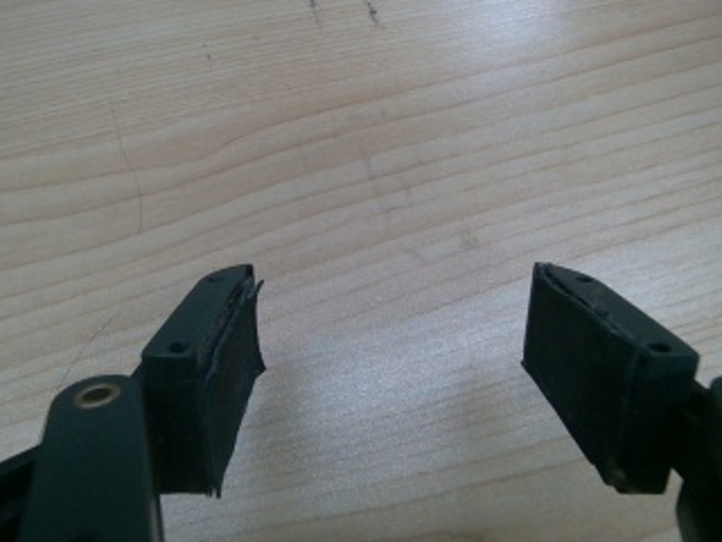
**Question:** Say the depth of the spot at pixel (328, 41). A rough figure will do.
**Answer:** That's 0.18 m.

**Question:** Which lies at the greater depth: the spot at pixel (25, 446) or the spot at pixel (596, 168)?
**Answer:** Probably the spot at pixel (596, 168).

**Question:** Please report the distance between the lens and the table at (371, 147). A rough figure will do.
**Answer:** That's 0.16 m.

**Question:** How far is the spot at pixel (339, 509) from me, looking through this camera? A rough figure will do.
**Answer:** About 0.12 m from the camera.

